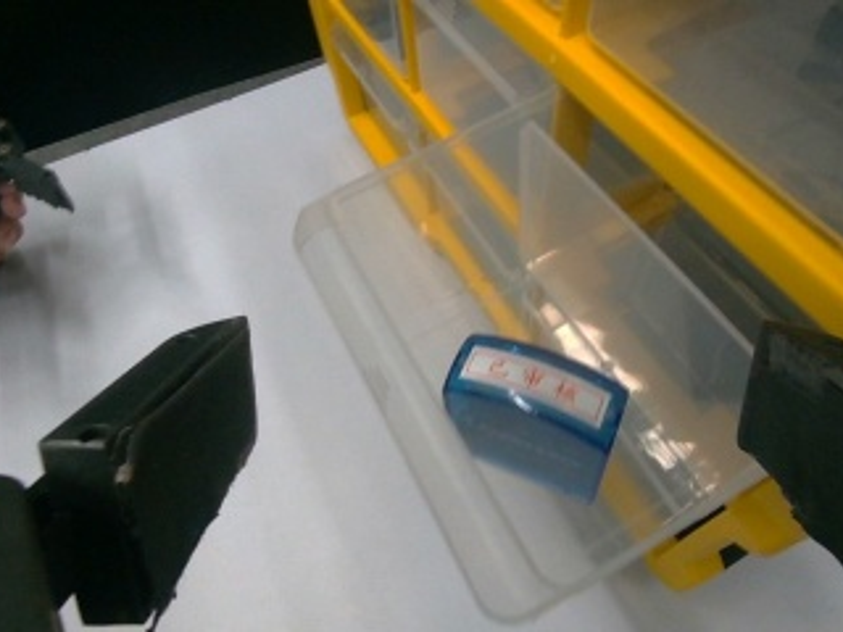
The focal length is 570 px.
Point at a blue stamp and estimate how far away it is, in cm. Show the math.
Pixel: (533, 417)
Edge pixels: (447, 381), (612, 443)
Span in the image = sqrt((612 - 447)^2 + (443 - 381)^2) = 176 px
Actual span: about 4.5 cm
Depth = focal length * actual span / span in the image = 570 * 4.5 / 176 = 14.6 cm
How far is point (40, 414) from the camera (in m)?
0.357
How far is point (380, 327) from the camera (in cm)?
13.6
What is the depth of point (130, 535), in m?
0.062
